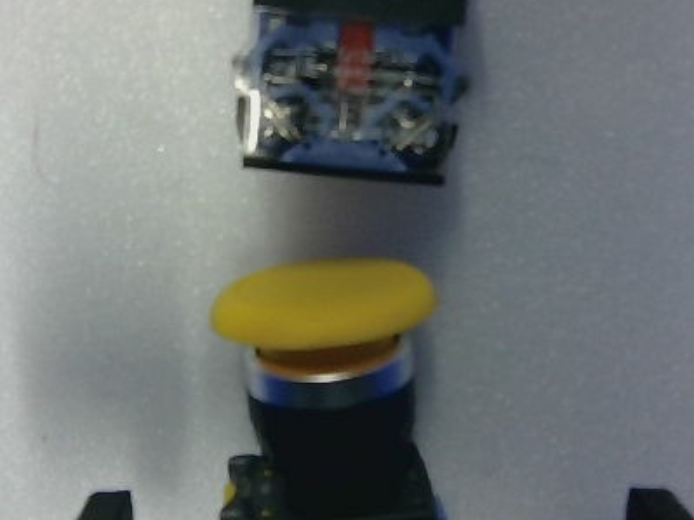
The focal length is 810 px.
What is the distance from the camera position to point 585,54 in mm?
153

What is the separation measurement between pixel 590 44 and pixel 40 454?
0.136 metres

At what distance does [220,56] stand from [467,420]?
0.087 m

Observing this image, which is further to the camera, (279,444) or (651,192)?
(651,192)

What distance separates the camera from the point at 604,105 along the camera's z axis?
0.509 ft

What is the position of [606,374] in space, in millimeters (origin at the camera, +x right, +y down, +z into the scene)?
(52, 23, 165)

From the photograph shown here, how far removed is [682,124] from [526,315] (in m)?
0.048

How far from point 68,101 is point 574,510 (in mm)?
131

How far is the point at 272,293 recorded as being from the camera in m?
0.142

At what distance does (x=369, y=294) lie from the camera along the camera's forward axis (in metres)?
0.137

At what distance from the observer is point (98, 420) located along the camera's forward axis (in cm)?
16.4

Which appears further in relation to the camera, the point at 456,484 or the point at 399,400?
the point at 456,484

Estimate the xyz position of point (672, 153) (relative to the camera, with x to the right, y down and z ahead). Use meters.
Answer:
(0.063, -0.021, 0.157)

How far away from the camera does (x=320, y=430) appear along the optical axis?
0.440ft

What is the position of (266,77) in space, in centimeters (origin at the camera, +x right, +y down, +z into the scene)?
(-1.2, -2.8, 12.4)

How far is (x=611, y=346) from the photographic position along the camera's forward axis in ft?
0.538

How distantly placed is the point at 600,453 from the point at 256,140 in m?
0.097

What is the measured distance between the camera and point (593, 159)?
0.515ft

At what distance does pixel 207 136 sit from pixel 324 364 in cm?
5.1

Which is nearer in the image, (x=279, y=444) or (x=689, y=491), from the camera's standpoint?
(x=279, y=444)

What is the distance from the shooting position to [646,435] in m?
0.168
